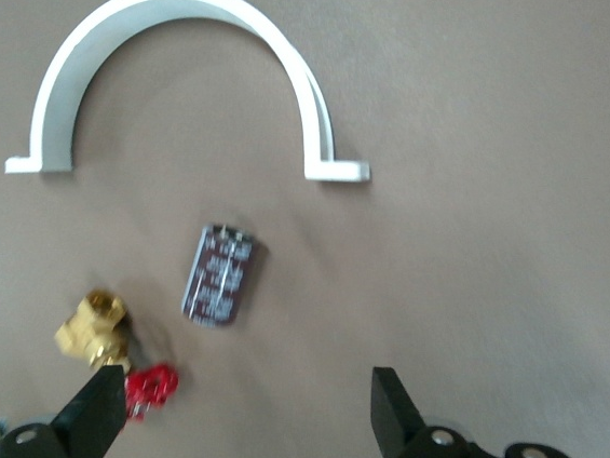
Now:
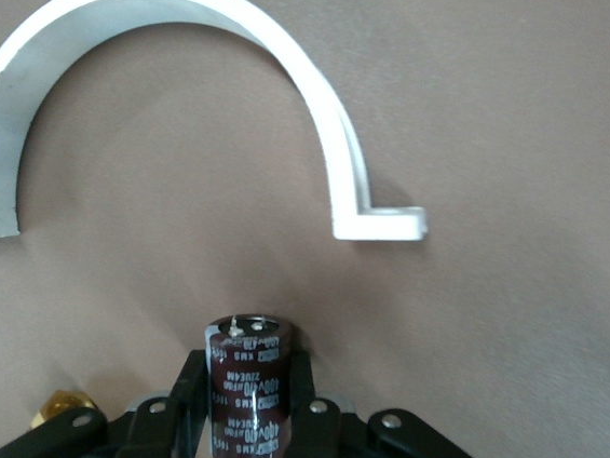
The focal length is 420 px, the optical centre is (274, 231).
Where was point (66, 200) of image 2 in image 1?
[111, 145]
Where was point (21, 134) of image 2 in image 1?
[80, 92]
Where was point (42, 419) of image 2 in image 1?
[86, 304]
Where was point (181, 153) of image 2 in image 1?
[201, 115]
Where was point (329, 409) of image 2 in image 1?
on the gripper
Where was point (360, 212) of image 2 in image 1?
[322, 160]
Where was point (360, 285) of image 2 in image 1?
[323, 218]
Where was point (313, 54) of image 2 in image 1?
[301, 49]
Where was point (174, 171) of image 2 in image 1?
[195, 127]
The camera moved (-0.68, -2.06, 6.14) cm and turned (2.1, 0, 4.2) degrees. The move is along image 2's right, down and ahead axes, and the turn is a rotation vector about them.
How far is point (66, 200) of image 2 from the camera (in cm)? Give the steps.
In image 1: (111, 145)
Lens distortion: small
Without the rotation = (111, 145) rotated by (-2.1, 0, -4.2) degrees = (107, 173)
Shift in x = 107 − 66 = 41 px
Pixels from centre = 107 − 274 = -167 px
Depth = (focal length × move right − pixels from centre × move ahead) ÷ shift = (420 × (-0.68) − (-167) × 6.14) ÷ 41 = (-285.6 − (-1025.38)) ÷ 41 = 739.78 ÷ 41 = 18.0 cm
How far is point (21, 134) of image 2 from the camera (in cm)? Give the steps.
In image 1: (80, 92)
Lens distortion: small
Without the rotation = (80, 92) rotated by (-2.1, 0, -4.2) degrees = (73, 123)
Shift in x = 73 − 21 = 52 px
Pixels from centre = 73 − 274 = -201 px
Depth = (focal length × move right − pixels from centre × move ahead) ÷ shift = (420 × (-0.68) − (-201) × 6.14) ÷ 52 = (-285.6 − (-1234.14)) ÷ 52 = 948.54 ÷ 52 = 18.2 cm
